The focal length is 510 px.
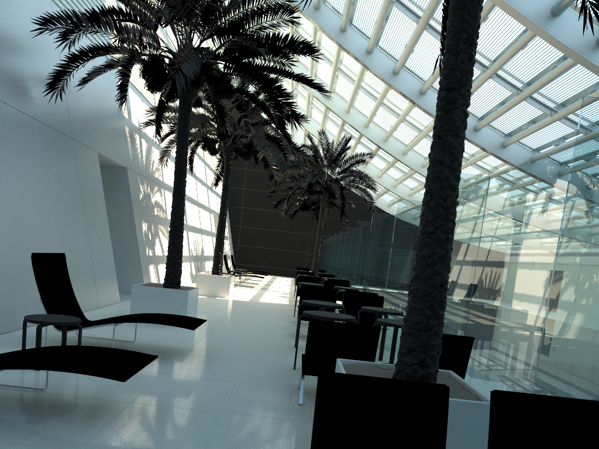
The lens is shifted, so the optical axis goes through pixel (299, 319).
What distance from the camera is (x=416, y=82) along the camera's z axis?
14734 mm

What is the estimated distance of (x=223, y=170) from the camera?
54.3 ft

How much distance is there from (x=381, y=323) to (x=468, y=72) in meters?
3.38

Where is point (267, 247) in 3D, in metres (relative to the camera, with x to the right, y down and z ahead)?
(-2.12, -4.80, 33.85)

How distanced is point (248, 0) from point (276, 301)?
870 centimetres

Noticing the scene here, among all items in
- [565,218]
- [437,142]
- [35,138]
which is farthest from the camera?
[35,138]

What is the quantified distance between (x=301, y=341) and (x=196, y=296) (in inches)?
91.8

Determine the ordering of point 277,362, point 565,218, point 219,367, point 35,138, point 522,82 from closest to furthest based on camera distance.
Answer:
point 565,218, point 219,367, point 277,362, point 35,138, point 522,82

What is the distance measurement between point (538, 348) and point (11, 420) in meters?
4.31

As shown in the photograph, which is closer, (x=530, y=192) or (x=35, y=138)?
(x=530, y=192)

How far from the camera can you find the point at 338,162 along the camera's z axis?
72.7 ft

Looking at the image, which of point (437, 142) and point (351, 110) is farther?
point (351, 110)

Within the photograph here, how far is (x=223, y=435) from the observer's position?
13.3ft

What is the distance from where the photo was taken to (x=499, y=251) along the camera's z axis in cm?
547

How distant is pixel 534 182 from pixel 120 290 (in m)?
11.0

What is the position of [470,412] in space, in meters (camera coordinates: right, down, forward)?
(1.14, 0.62, 3.40)

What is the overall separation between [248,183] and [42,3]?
24.5 metres

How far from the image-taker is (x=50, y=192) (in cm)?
861

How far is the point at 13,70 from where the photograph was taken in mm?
7850

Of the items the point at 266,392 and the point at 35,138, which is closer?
the point at 266,392

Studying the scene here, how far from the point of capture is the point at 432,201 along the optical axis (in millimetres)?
3733

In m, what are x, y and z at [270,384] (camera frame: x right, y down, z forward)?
(-0.33, 0.74, 5.78)

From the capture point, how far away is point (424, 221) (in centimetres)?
377
